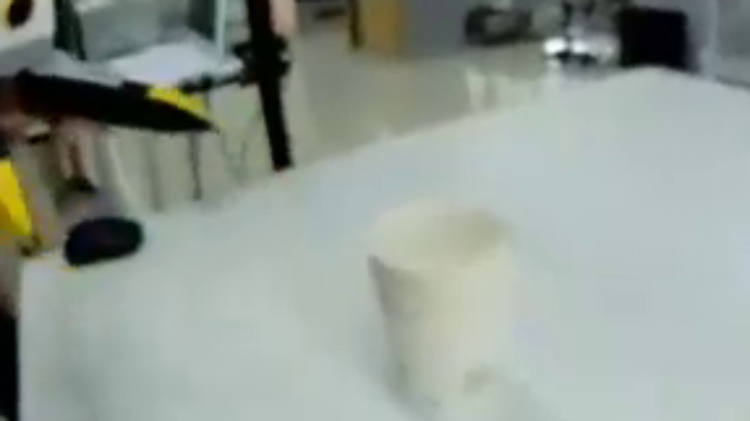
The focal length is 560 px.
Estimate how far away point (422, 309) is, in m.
0.283
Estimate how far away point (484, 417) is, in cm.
31.8
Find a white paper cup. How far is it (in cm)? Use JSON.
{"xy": [424, 296], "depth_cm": 27.7}
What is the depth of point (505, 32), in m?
5.730
